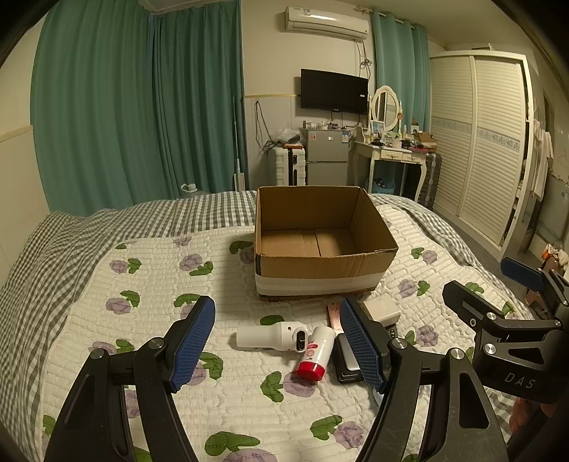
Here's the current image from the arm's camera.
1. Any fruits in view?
no
2. Compute the depth of the empty open cardboard box in camera coordinates. In centimeters, please.
45.3
